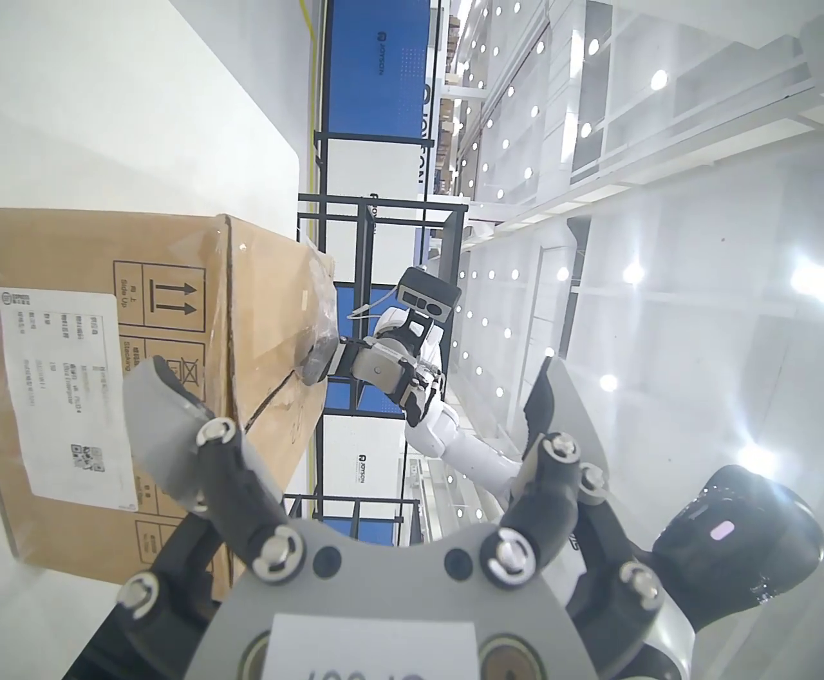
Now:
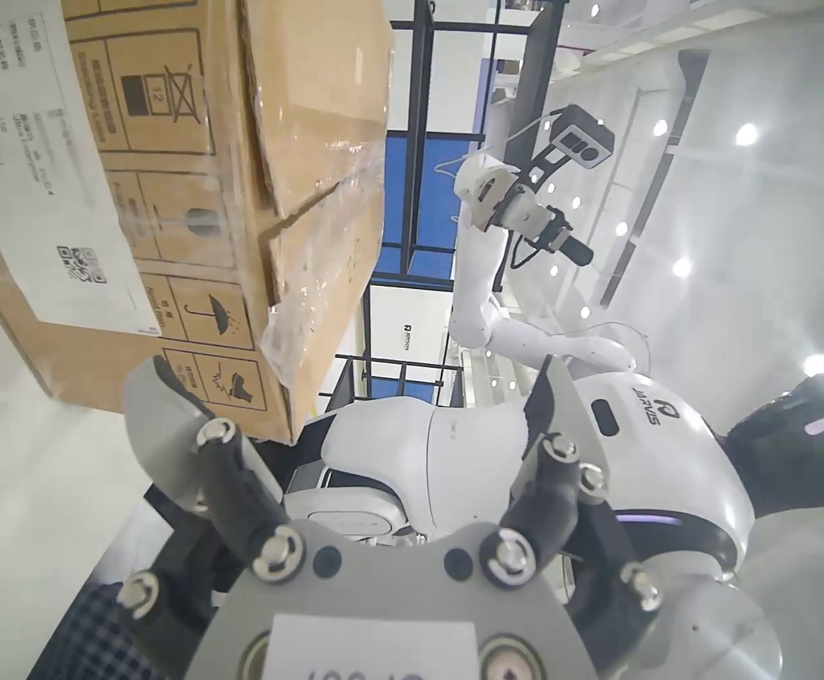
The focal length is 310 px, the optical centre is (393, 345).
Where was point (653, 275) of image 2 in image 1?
[585, 391]
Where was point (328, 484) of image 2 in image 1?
hidden
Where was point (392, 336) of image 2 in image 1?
[346, 468]
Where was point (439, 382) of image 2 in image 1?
[399, 518]
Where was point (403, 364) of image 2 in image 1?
[356, 501]
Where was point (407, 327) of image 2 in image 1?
[361, 457]
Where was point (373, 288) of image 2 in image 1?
[326, 418]
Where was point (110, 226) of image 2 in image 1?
[119, 436]
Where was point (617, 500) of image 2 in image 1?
hidden
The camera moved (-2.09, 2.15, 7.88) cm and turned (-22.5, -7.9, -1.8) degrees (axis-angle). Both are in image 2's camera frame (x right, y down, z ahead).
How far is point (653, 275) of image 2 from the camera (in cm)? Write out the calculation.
Match in image 1: (585, 391)
Lens distortion: too large to triangulate
Estimated depth ≈ 441.6 cm
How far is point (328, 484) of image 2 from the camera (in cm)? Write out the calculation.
Match in image 1: hidden, so can't triangulate
Estimated depth ≈ 54.4 cm
